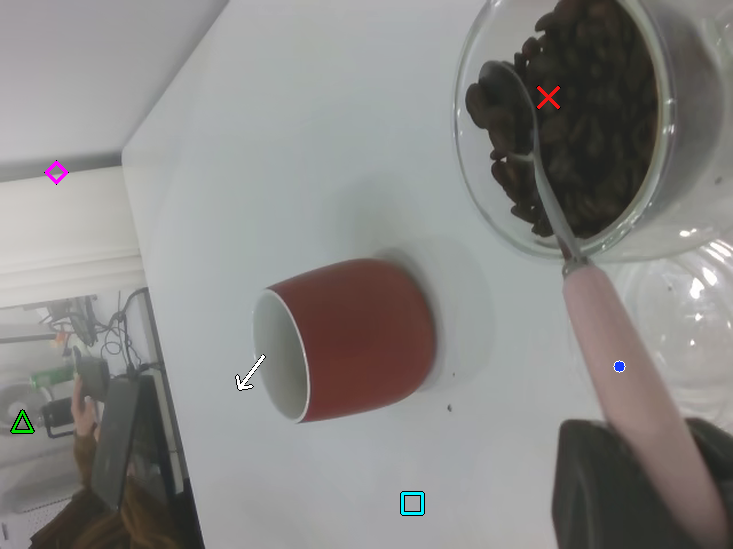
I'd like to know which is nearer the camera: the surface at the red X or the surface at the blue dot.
the surface at the blue dot
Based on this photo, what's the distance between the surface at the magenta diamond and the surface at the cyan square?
75.9 centimetres
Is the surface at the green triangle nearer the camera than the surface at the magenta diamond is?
no
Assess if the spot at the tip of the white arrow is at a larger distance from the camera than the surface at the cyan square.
yes
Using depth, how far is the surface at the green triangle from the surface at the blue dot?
294.2 centimetres
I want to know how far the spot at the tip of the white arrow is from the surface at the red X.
57.0 centimetres
